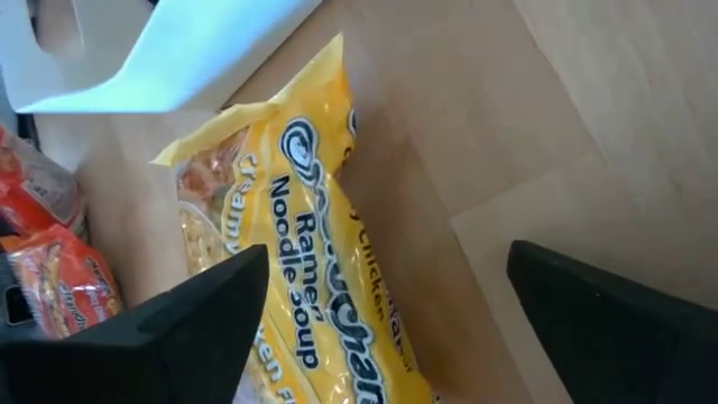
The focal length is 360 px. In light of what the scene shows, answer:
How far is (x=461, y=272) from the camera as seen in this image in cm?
11.3

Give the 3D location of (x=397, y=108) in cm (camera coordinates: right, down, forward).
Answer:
(1.3, -3.1, 12.2)

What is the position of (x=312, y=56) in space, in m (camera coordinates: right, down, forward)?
(-0.018, -0.057, 0.145)

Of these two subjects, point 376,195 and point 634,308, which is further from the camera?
point 376,195

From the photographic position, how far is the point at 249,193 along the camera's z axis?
0.410 feet

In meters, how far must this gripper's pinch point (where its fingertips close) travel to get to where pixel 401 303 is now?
0.03

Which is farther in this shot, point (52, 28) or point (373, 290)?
point (52, 28)

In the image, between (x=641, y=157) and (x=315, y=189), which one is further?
(x=315, y=189)

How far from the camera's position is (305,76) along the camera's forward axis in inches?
4.60

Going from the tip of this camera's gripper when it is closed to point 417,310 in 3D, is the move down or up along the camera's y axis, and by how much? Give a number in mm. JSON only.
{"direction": "down", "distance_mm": 19}

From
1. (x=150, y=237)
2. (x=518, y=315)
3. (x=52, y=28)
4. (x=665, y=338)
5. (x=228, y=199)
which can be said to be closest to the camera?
(x=665, y=338)

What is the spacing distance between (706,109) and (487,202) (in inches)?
1.98

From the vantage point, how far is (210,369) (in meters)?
0.07

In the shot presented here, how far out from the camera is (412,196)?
0.400 feet

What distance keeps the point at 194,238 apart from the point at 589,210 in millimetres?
136

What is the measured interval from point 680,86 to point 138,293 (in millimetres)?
342

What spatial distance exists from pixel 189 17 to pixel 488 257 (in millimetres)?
123

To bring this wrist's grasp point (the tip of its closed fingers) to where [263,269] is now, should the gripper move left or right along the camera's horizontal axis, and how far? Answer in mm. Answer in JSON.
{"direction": "left", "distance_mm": 37}

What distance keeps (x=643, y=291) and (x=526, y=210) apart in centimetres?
3.4

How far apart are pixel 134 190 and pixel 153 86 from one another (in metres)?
0.15

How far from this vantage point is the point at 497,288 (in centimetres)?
10.6

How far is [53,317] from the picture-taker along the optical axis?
26.8 cm

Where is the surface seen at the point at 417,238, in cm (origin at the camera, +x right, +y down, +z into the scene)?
(2.0, 1.3, 12.2)

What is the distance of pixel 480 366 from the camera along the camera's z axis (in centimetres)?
11.1

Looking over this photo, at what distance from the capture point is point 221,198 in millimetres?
134

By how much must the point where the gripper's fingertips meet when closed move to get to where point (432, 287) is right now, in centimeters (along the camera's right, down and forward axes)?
(1.4, 1.0, 1.1)

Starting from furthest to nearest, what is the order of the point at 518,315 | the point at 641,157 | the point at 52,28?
1. the point at 52,28
2. the point at 518,315
3. the point at 641,157
